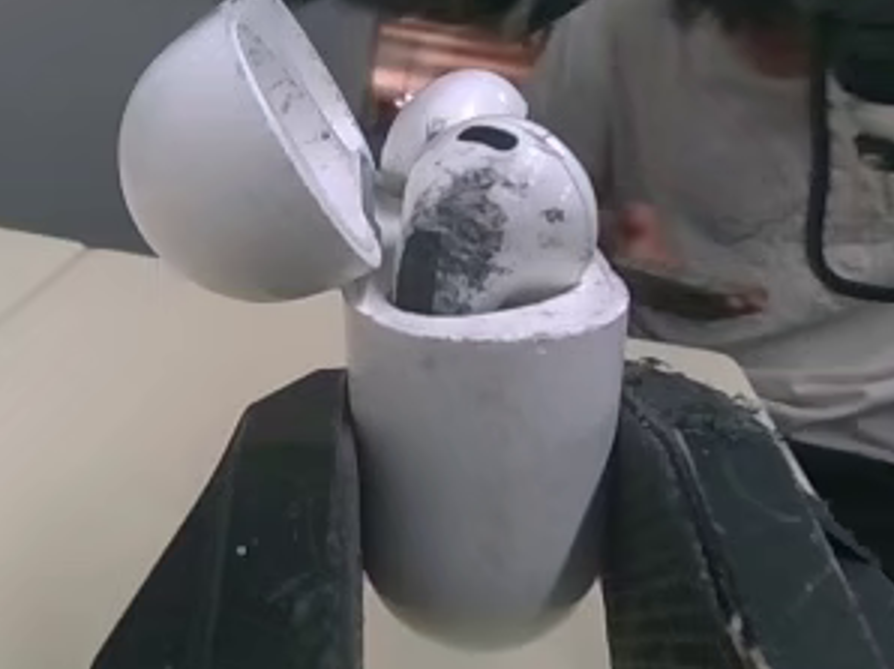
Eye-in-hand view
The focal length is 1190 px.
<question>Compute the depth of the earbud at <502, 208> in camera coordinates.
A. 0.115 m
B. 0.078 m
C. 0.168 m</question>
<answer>B. 0.078 m</answer>
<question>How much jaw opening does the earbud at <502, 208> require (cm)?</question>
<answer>1.3 cm</answer>
